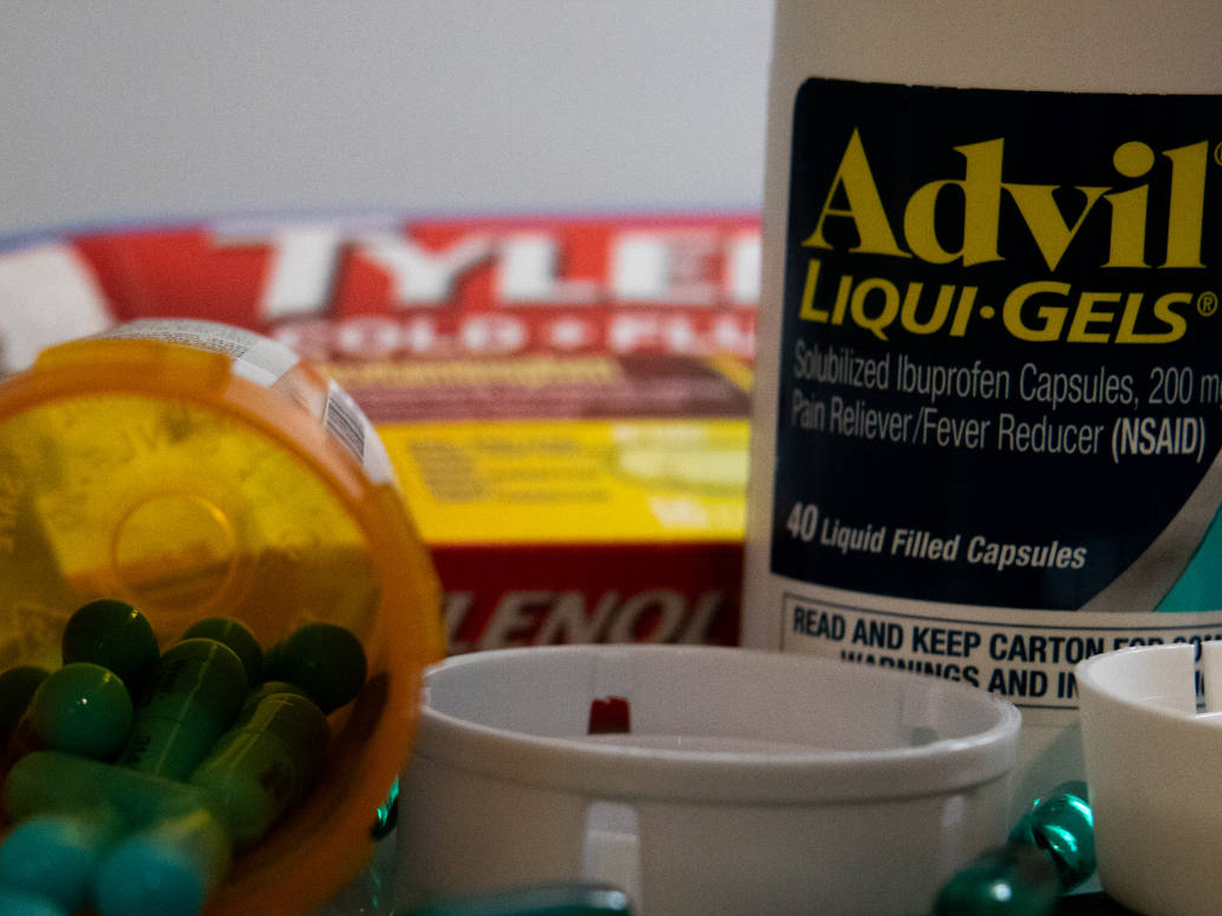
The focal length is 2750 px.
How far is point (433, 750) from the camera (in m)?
0.174
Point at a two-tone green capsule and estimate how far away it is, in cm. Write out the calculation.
Position in the image: (122, 840)
Edges: (12, 770), (209, 892)
Apparent size = √((209 - 12)² + (892 - 770)²) = 232 px
Real size ≈ 1.4 cm
Distance from the camera = focal length · real size / apparent size = 2750 · 1.4 / 232 = 16.6 cm
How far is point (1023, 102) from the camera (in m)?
0.182
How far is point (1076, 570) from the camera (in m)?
0.187
